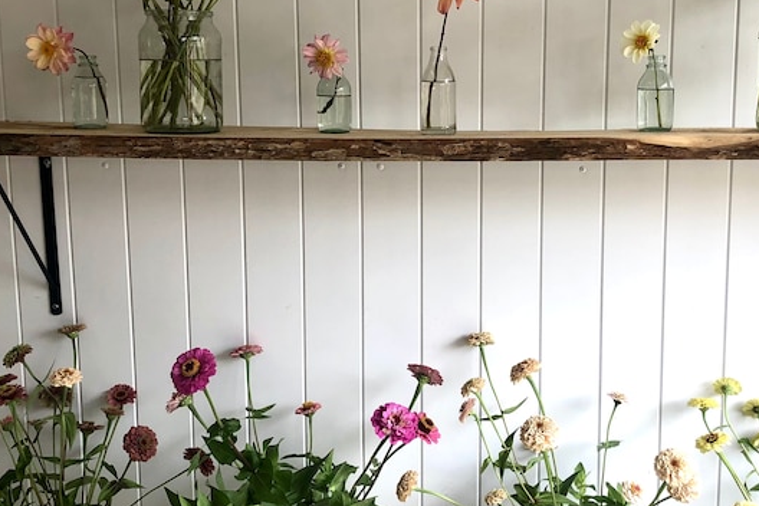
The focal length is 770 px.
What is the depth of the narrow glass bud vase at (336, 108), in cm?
113.2
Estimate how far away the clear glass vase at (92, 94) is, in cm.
117.2
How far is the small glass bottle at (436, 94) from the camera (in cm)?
114.0
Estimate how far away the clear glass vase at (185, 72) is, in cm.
110.6
